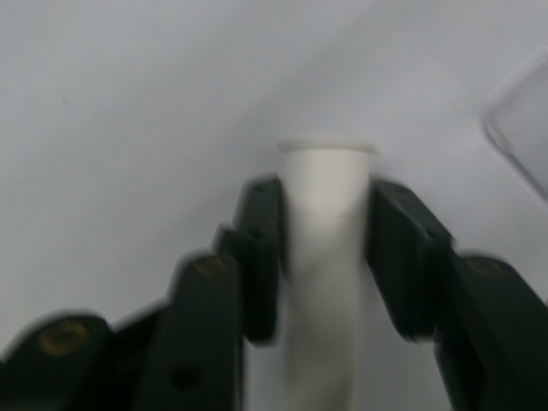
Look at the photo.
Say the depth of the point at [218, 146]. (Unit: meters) About 0.120 m
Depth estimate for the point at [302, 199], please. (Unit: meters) About 0.090 m
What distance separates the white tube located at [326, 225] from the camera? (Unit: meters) About 0.089 m
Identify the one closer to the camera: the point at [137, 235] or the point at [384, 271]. The point at [384, 271]
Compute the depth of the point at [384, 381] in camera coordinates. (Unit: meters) About 0.109 m
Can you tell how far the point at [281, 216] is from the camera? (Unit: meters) About 0.094 m
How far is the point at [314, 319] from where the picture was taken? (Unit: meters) About 0.088 m
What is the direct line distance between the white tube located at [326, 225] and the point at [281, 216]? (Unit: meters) About 0.012 m
